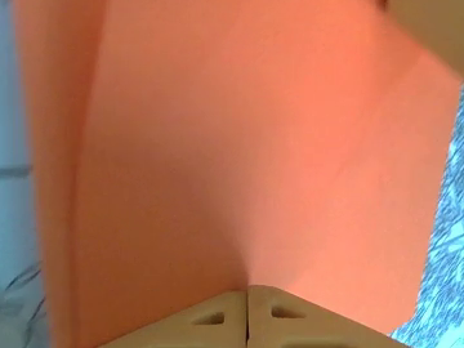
**Question:** Say how far the tool tip is from the paper at (242, 75).
**Answer:** approximately 4.6 cm

